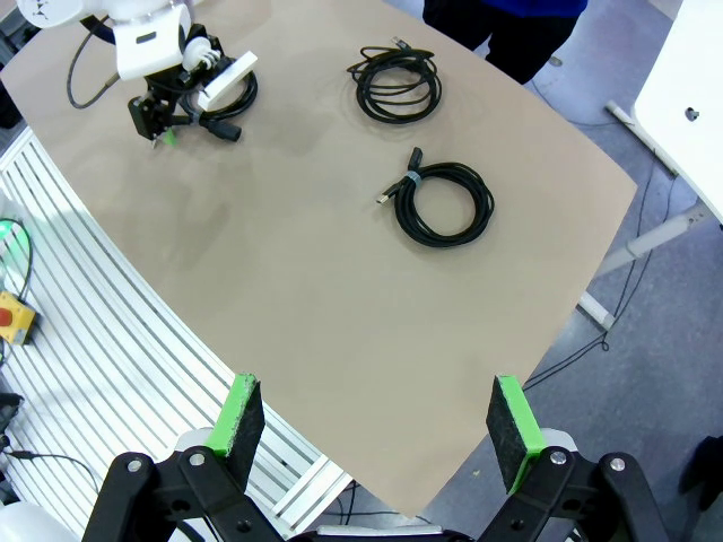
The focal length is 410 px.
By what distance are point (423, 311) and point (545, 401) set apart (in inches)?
45.29

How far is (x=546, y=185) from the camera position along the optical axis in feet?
1.750

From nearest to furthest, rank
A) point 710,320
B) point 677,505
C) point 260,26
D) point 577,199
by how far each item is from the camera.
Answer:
1. point 577,199
2. point 260,26
3. point 677,505
4. point 710,320

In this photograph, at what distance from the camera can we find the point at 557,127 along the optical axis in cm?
56.0

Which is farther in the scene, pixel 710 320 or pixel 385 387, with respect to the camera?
pixel 710 320

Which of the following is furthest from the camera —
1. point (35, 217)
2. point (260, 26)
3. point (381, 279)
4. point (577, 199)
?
point (35, 217)

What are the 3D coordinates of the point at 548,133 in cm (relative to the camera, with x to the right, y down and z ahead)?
(28.9, -22.6, 55.5)

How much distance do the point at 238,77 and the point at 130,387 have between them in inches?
20.23

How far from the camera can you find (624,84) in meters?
1.733

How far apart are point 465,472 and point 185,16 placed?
1480mm

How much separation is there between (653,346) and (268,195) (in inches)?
66.64

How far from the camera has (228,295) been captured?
48.2 cm

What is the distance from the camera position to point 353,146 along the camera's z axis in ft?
1.756

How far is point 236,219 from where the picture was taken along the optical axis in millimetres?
505

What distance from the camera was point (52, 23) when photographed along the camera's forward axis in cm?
24.7

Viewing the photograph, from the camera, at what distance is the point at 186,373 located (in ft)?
1.968

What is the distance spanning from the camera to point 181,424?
58.1cm

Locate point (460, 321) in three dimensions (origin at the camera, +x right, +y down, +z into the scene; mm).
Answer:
(121, 49, 484)

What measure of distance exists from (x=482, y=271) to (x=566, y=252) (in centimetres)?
13.1

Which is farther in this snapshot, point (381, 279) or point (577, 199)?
point (577, 199)

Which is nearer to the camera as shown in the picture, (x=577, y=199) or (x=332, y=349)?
(x=332, y=349)

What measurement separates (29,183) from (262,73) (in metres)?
0.602

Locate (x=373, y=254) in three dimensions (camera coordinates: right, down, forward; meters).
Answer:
(0.015, -0.032, 0.500)
